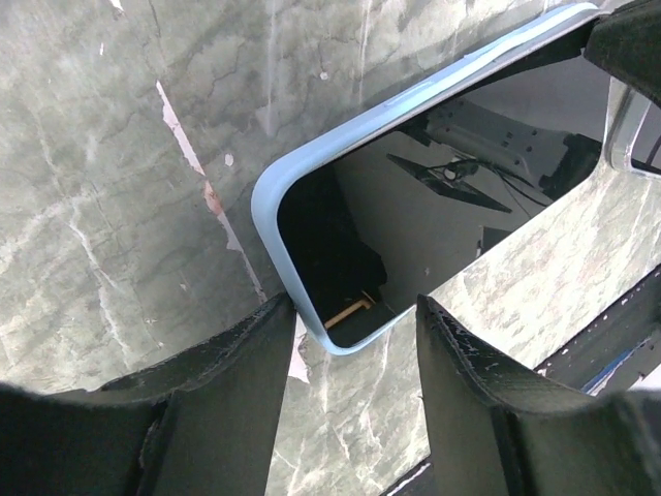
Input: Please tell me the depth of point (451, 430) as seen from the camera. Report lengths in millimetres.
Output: The depth is 80 millimetres.
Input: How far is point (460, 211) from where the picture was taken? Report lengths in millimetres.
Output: I'd estimate 160 millimetres.
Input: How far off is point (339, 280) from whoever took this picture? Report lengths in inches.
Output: Maybe 5.5 inches.
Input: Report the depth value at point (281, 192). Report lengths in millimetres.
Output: I'd say 119 millimetres.
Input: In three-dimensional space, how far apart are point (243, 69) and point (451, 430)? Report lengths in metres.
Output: Looks like 0.100 metres.
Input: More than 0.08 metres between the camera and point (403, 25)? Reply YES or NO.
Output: YES
